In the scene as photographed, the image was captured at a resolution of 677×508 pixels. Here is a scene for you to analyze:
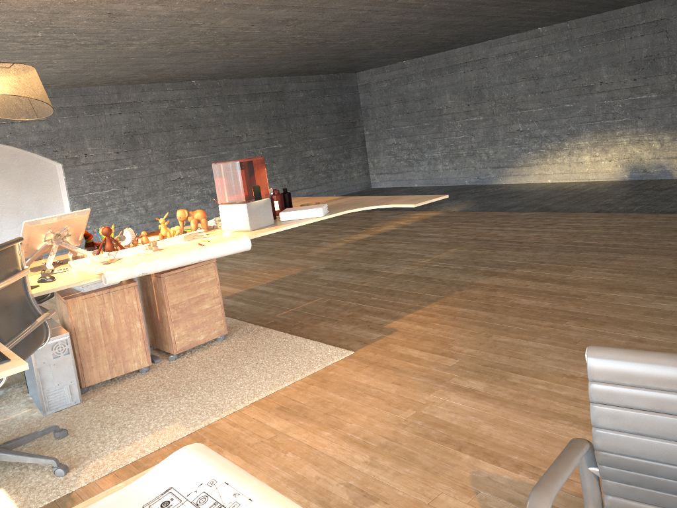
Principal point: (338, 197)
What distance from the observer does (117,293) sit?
3415 mm

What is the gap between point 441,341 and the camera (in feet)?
11.2

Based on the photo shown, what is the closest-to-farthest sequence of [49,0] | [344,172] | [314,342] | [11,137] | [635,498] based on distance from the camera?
[635,498] < [314,342] < [49,0] < [11,137] < [344,172]

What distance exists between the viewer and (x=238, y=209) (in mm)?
3750

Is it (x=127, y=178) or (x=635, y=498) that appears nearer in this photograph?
(x=635, y=498)

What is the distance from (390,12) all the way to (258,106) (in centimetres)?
518

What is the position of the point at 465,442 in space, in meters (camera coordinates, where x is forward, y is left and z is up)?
(2.32, -0.50, -0.97)

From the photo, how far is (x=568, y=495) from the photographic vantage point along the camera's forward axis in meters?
1.93

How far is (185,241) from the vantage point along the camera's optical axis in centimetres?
369

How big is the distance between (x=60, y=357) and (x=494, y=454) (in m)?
2.30

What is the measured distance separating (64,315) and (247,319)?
1.34 meters

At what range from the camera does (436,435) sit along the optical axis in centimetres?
240

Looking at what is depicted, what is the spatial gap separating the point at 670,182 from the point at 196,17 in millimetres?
6844

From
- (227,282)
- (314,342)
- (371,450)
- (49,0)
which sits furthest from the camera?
(227,282)

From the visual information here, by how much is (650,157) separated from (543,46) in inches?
97.5

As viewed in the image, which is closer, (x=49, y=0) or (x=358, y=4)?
(x=49, y=0)

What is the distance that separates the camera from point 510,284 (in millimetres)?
4301

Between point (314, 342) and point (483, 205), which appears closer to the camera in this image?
point (314, 342)

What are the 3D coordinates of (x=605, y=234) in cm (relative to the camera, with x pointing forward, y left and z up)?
(544, -249, -35)

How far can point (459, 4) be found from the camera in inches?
261

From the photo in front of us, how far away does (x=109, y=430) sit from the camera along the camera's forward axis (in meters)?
2.84

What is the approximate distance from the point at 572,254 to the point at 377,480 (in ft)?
10.9

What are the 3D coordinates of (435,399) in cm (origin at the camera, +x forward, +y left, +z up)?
(271, -45, -94)
